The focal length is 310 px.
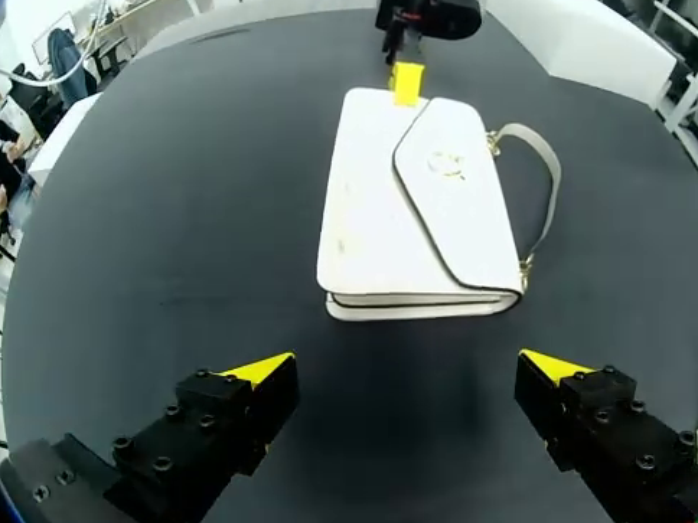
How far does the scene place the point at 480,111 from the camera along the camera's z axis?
318 millimetres

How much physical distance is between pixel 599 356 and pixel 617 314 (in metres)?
0.050

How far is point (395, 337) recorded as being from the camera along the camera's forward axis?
8.42 inches

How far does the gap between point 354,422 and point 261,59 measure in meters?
0.514

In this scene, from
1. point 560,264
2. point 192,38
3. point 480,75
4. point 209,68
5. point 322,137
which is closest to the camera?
point 560,264

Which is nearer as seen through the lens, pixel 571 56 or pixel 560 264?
pixel 560 264

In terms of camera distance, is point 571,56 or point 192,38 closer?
point 571,56

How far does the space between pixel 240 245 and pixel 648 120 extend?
715mm

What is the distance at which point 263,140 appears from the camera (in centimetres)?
31.4

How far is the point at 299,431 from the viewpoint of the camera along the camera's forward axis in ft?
0.622

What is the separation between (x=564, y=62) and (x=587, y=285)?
0.417 m

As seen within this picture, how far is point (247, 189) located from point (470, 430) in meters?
0.282

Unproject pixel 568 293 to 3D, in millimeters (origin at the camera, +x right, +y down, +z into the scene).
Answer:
(187, 31, 213)

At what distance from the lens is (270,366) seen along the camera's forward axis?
0.341 ft

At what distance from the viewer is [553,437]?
0.224ft

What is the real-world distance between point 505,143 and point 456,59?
20.6cm

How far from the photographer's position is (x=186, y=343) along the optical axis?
222mm

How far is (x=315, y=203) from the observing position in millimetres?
270

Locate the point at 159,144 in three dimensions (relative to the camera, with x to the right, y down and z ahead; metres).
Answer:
(-0.266, -0.149, 0.337)

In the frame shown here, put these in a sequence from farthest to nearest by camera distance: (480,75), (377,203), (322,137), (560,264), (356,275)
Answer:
(480,75) → (322,137) → (560,264) → (377,203) → (356,275)

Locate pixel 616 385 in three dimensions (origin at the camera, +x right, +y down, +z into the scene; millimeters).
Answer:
(74, 38, 57)

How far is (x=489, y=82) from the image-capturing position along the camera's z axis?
1.149 feet

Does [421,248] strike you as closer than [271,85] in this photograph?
Yes
